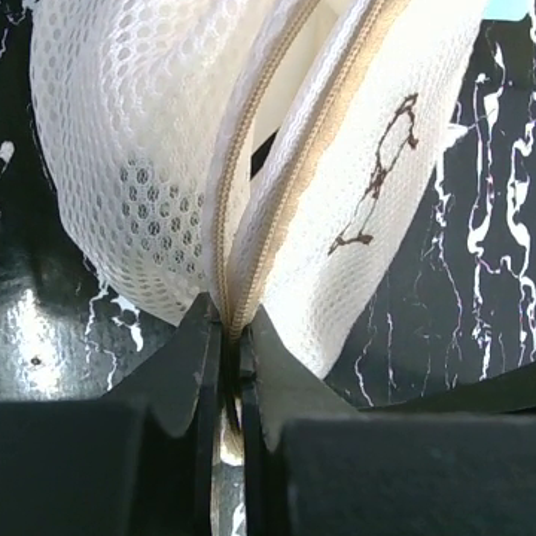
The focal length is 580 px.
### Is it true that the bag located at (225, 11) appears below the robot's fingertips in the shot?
No

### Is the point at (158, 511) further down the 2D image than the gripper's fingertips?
Yes

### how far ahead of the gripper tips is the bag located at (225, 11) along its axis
Approx. 3.2cm

